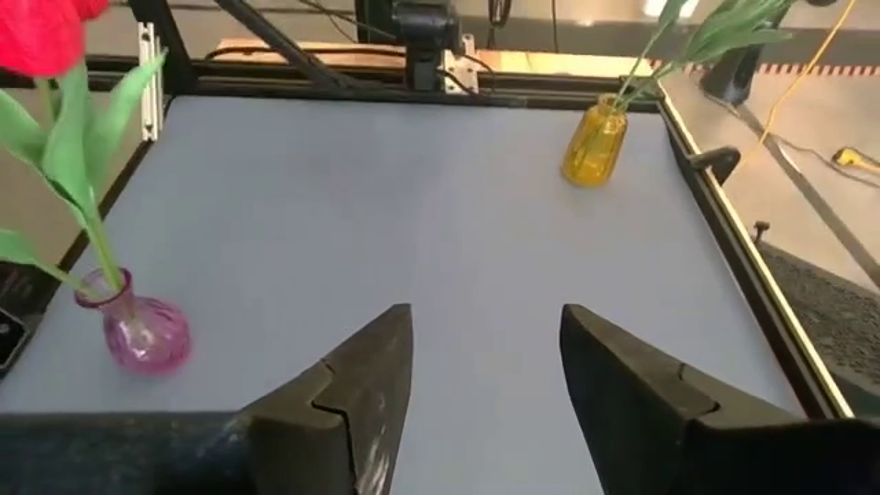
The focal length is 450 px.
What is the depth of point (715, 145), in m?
2.18
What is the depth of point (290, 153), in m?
0.61
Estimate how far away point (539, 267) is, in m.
0.51
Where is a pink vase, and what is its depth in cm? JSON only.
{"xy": [145, 323], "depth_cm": 35.5}
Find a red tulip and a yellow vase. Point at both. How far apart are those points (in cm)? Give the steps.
Red tulip: at (41, 22), depth: about 17.0 cm
Yellow vase: at (597, 139), depth: about 54.6 cm
Difference in the image plane: about 34.5 cm
Depth difference = 54.6 - 17.0 = 37.6 cm
Total distance = sqrt(difference in the image plane^2 + depth difference^2) = sqrt(34.5^2 + 37.6^2) = 51.0 cm
